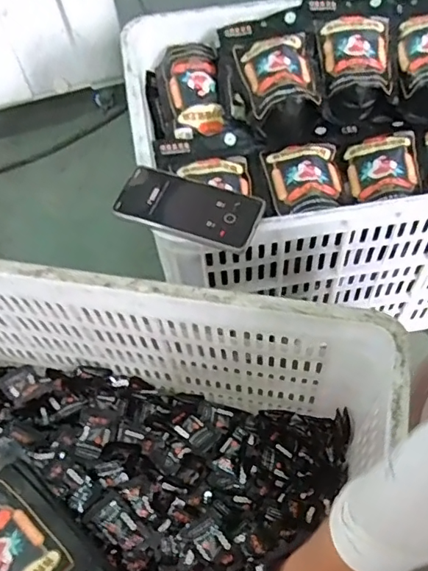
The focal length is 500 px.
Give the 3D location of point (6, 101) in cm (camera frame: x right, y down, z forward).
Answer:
(-42.5, -35.7, 120.0)

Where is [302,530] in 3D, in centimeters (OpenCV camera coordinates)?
(10.9, 30.3, 56.5)

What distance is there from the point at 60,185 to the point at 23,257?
0.598 ft

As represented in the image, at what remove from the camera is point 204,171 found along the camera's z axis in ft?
2.329

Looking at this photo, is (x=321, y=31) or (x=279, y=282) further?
(x=321, y=31)

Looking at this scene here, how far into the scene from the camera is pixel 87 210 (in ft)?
3.680

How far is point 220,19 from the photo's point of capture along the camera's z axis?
0.853 m

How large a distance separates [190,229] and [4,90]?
78.7 cm

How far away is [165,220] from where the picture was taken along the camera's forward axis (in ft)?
1.971

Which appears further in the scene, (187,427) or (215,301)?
(187,427)

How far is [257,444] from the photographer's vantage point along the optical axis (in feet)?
2.031

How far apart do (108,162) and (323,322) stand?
806mm

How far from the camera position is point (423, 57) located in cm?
74.4

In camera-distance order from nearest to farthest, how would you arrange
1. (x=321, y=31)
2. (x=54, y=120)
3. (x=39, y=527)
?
(x=39, y=527), (x=321, y=31), (x=54, y=120)

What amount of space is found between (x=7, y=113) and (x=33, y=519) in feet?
3.216

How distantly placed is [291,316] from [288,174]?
27.6 cm

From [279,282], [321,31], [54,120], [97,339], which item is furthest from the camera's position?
[54,120]

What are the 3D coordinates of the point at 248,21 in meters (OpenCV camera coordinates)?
(0.056, -0.366, 0.841)

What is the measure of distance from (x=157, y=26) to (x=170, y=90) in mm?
101

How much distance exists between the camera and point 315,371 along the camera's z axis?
22.12 inches

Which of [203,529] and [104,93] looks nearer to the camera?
[203,529]

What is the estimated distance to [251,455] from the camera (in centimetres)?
60.8

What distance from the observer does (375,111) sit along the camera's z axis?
30.20 inches
